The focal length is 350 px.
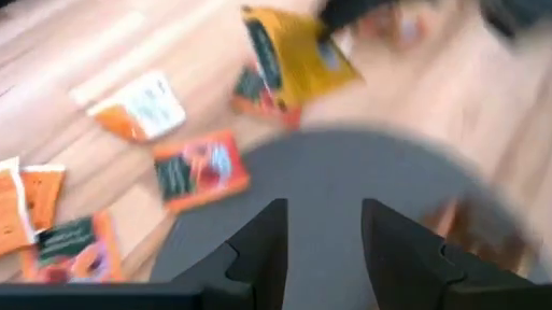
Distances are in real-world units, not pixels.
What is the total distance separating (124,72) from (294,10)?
215 mm

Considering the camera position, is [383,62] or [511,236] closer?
[511,236]

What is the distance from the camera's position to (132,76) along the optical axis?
366mm

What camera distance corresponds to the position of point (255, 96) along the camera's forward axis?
36.8 cm

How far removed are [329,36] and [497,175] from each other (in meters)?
0.27

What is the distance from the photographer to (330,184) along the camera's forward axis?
336mm

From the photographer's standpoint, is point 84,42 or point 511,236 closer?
point 511,236

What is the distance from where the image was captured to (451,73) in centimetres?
42.1

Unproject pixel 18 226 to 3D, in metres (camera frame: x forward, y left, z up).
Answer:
(0.280, 0.200, -0.056)

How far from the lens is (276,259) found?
81 mm

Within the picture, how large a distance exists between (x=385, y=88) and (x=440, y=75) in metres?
0.08

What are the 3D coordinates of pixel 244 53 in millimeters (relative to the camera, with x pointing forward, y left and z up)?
(397, 35, 115)

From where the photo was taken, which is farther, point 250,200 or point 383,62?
point 383,62

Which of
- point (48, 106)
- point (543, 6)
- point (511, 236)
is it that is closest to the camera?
point (543, 6)

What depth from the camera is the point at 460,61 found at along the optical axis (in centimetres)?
43.1

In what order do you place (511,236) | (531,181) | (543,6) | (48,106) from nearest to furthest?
(543,6)
(511,236)
(48,106)
(531,181)

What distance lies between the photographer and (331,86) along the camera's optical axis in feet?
0.71

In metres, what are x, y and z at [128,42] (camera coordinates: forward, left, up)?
(0.385, 0.159, 0.122)

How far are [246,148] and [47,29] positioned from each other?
251 mm

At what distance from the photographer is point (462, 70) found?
425 millimetres

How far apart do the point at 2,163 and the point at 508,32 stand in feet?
1.30

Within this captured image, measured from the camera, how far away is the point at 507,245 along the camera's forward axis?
0.28 metres

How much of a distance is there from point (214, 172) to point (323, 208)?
10.6 centimetres
